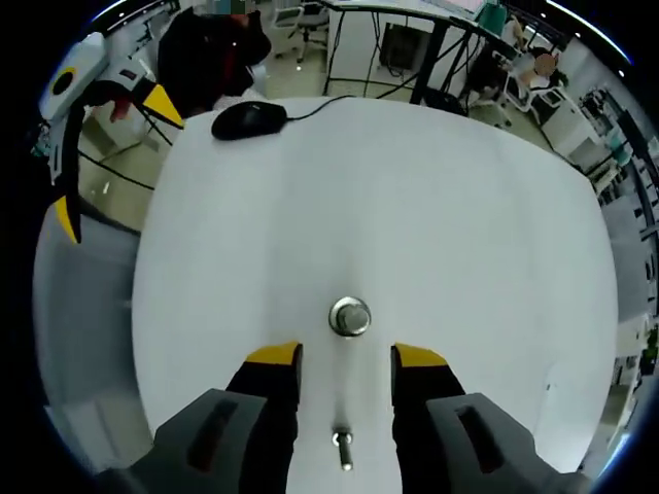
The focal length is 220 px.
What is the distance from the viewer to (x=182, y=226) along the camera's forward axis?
0.690 feet

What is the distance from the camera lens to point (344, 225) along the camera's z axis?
218mm

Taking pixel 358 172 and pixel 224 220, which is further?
pixel 358 172

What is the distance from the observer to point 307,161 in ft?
0.787

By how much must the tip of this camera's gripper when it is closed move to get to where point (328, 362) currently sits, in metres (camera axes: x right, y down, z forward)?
(-0.011, 0.039, 0.054)

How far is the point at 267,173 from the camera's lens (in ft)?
0.765

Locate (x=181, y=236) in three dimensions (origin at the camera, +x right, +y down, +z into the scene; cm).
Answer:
(-18.0, -1.8, 20.7)

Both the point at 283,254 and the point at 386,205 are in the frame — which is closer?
the point at 283,254

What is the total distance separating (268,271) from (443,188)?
0.222 meters

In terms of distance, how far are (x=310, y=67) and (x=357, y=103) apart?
6.227 feet

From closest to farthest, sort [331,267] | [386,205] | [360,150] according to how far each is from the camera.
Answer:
1. [331,267]
2. [386,205]
3. [360,150]

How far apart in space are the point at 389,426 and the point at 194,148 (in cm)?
42.5

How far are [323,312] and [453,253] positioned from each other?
151mm

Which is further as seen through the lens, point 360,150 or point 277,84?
point 277,84

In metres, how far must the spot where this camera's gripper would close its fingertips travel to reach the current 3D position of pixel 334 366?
0.069

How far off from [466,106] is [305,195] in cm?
188.7

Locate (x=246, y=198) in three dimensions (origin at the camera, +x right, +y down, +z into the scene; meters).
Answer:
(-0.100, -0.059, 0.223)

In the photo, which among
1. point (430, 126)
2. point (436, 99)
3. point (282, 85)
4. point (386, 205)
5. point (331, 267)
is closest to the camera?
point (331, 267)

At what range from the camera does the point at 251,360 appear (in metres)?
0.084

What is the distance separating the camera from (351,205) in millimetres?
225

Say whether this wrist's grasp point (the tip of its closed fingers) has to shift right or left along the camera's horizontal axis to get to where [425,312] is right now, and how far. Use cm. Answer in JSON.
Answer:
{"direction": "right", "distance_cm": 8.3}

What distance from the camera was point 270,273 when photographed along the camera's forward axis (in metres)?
0.201

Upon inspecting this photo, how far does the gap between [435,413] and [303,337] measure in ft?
0.496

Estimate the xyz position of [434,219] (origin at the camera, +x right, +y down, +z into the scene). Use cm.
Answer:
(10.8, -3.5, 22.6)

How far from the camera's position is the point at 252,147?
0.244m

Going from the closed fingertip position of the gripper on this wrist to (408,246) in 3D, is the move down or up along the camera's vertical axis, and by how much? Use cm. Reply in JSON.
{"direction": "up", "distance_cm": 6.7}

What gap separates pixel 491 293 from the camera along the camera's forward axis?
204mm
